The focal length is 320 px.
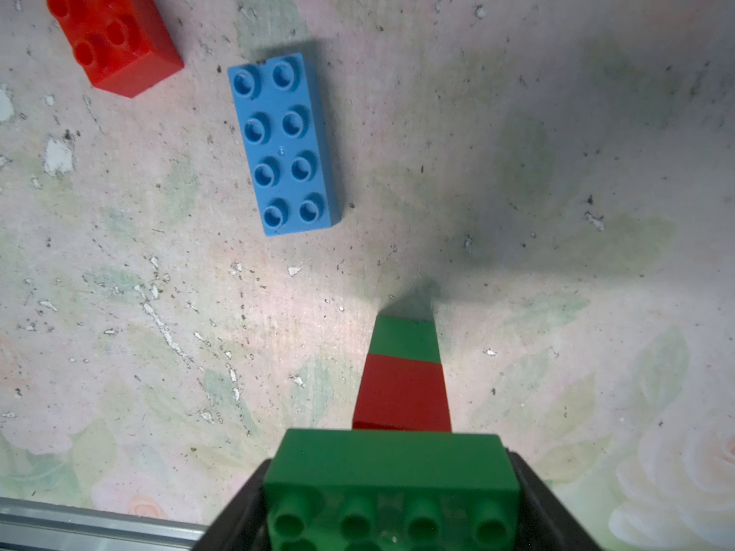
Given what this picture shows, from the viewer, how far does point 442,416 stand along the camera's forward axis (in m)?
0.107

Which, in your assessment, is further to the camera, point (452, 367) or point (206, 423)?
point (206, 423)

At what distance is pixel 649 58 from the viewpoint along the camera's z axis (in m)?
0.130

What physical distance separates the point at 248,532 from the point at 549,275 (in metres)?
0.154

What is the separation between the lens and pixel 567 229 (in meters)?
0.149

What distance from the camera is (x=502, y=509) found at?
7.0 cm

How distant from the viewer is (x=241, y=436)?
0.202 m

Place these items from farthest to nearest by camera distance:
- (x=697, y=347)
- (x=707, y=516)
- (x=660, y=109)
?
1. (x=707, y=516)
2. (x=697, y=347)
3. (x=660, y=109)

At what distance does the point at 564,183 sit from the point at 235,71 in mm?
149

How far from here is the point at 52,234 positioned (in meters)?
0.185

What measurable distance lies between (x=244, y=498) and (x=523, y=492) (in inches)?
2.61

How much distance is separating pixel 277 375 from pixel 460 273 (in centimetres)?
11.8

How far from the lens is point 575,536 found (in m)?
0.059

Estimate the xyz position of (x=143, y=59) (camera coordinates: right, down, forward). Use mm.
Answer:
(-91, -82, 137)

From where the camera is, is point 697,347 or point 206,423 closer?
point 697,347

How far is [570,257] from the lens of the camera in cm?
15.2

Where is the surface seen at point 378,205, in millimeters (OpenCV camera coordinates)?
(6, -32, 158)
